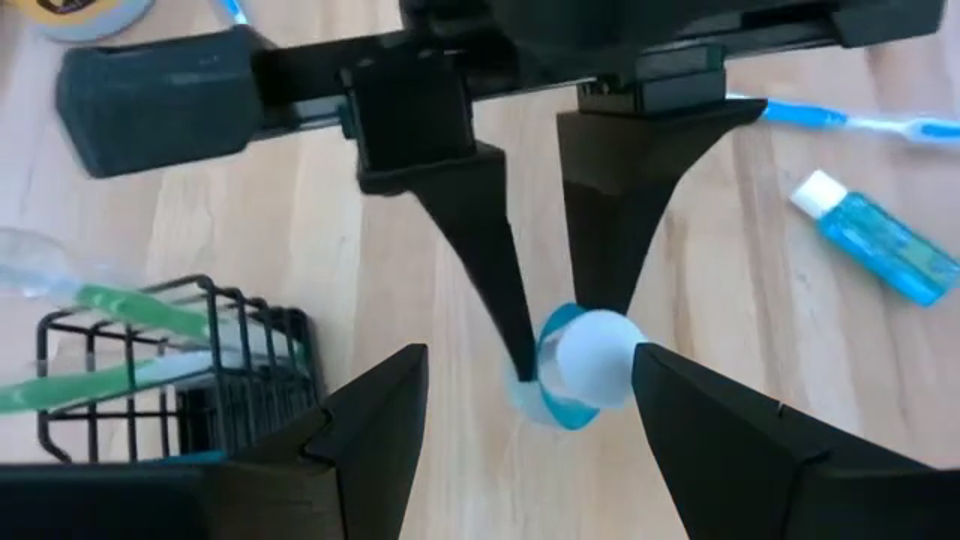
Q1. Sorting the image centre and the white cap seen at column 821, row 192 by x ascending, which comes first, the object or the centre? Return JSON.
A1. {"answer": "the centre"}

Q2. If the robot kept only the right half of the image, would the white cap seen at column 821, row 192 still be visible? Return JSON.
A2. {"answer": "yes"}

